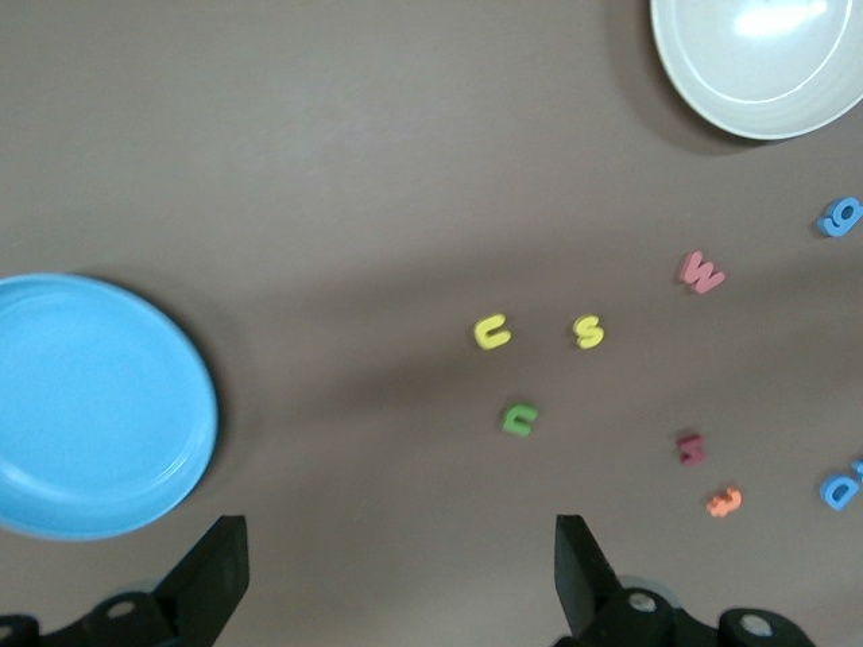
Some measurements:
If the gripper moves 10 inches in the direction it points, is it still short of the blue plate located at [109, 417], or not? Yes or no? No
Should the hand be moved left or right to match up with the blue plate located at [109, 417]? Left
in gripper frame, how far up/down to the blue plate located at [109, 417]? 0.9 inches down
